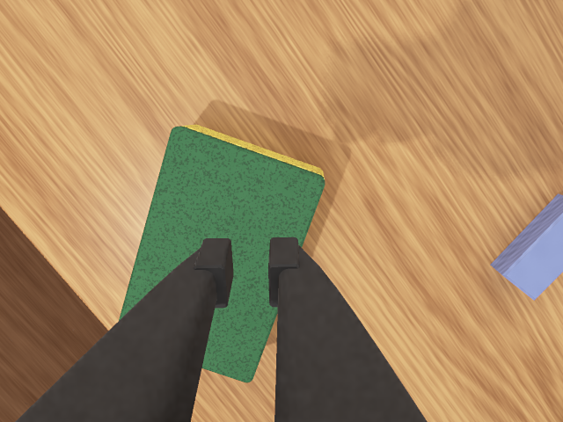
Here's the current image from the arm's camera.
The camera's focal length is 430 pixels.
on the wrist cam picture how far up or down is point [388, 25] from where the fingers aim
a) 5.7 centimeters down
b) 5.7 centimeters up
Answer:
b) 5.7 centimeters up
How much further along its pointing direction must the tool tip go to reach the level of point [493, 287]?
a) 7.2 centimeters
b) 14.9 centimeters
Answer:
a) 7.2 centimeters
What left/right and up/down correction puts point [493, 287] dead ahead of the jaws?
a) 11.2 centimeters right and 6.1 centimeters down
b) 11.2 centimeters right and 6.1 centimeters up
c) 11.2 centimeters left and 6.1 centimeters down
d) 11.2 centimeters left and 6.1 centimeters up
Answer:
a) 11.2 centimeters right and 6.1 centimeters down
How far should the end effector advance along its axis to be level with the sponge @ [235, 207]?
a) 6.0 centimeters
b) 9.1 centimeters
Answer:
a) 6.0 centimeters
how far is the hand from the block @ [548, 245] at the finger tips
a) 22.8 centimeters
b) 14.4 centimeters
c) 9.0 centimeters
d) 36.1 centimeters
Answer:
b) 14.4 centimeters
